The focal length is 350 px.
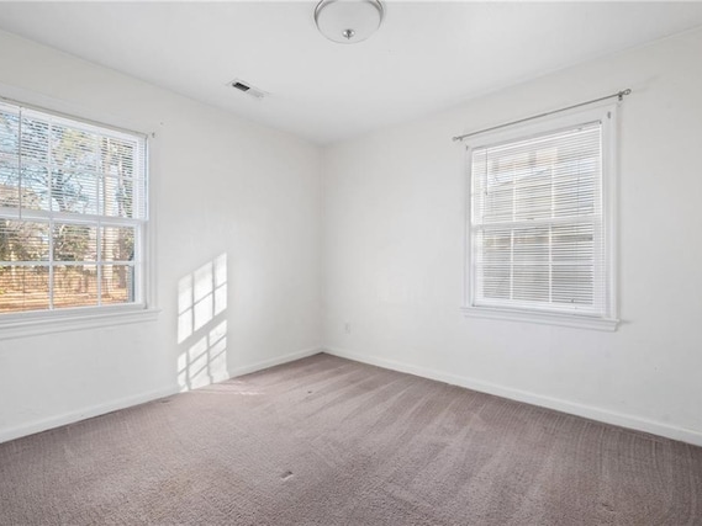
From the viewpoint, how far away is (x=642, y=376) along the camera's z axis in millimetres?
2548

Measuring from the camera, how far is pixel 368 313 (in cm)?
412

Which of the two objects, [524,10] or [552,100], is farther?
[552,100]

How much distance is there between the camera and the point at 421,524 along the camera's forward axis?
164 cm

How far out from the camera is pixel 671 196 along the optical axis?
2.44 meters

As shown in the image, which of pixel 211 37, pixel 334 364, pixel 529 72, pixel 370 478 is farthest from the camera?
pixel 334 364

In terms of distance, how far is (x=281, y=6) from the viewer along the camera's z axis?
2.05 metres

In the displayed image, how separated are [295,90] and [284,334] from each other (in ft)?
8.57

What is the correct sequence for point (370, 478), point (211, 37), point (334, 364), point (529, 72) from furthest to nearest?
point (334, 364) → point (529, 72) → point (211, 37) → point (370, 478)

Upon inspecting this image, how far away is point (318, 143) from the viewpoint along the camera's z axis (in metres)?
4.45

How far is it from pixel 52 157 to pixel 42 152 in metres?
0.06

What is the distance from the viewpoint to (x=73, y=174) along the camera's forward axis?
99.3 inches

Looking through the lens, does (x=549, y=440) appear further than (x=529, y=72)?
No

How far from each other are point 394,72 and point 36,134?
2.67 metres

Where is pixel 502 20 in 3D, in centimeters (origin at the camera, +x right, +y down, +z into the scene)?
(94, -152, 221)

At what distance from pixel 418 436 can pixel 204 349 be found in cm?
212

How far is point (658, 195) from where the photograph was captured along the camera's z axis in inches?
97.9

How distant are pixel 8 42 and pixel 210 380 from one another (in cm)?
298

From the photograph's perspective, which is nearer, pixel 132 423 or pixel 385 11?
pixel 385 11

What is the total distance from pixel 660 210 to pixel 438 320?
6.21 ft

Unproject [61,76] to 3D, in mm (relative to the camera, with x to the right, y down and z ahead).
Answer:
(-2106, -1351, 2432)

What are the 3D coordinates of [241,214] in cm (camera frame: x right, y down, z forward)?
(-117, -51, 362)

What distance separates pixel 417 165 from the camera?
12.0ft
